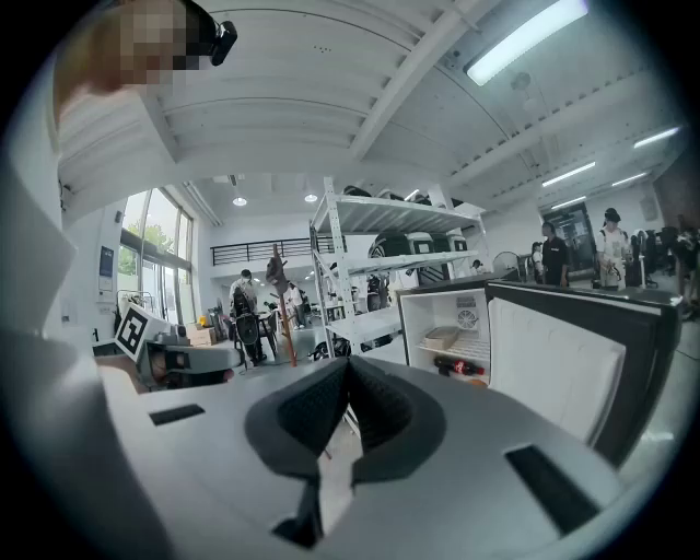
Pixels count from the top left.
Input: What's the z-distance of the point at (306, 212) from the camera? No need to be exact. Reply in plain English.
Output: I'd say 6.2 m.
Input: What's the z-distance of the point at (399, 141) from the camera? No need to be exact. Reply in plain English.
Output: I'd say 1.6 m.
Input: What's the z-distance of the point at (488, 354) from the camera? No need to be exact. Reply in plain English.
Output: I'd say 0.4 m.
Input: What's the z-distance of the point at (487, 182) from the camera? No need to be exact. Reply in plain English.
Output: I'd say 2.5 m.
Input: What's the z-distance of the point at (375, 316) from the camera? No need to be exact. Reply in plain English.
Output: I'd say 1.3 m.
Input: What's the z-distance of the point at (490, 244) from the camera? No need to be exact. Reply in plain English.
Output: I'd say 4.2 m.
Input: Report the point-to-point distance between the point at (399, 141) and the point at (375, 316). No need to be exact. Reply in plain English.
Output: That's roughly 2.0 m.
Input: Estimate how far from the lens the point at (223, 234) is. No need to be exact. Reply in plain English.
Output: The depth is 5.4 m.
